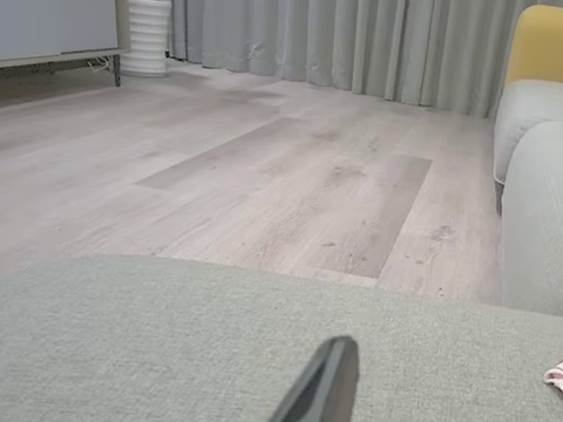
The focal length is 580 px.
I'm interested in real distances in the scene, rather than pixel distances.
The distance of the spot at [398, 9] from the spot at [239, 127] is about 5.1 ft.
The range from the camera to the spot at [265, 36] is 12.5 ft.
Between the spot at [195, 19] and the spot at [239, 127], the one that comes first in depth is the spot at [239, 127].
